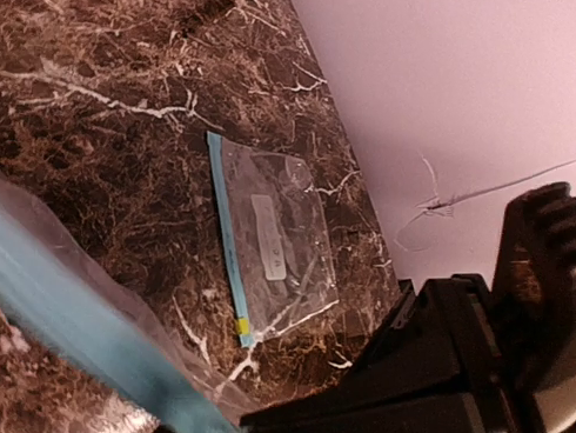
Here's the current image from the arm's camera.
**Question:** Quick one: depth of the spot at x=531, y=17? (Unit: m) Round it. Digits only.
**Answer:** 0.57

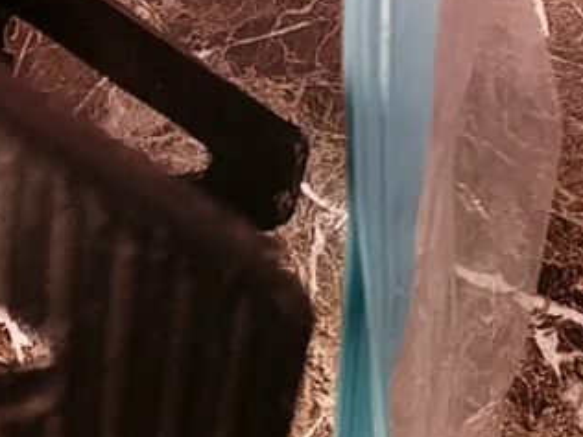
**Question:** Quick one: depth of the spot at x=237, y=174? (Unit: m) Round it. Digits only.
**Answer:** 0.10

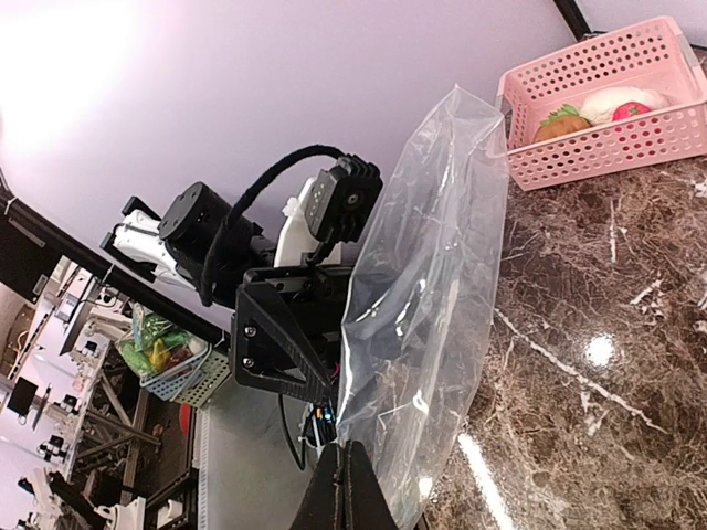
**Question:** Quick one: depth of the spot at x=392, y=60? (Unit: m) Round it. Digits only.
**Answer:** 0.58

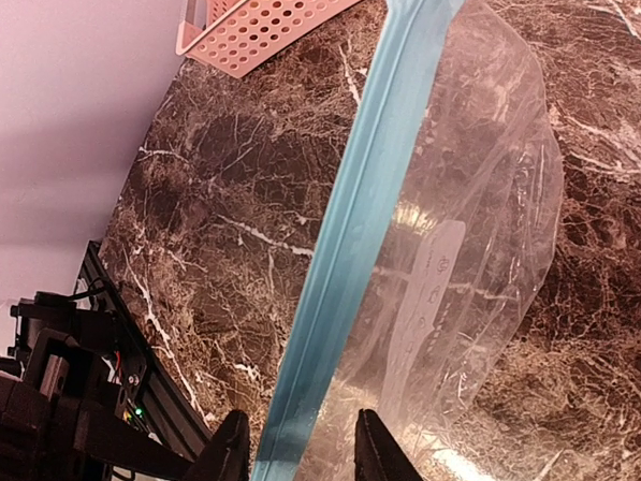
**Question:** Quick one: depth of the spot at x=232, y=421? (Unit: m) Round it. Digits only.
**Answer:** 0.08

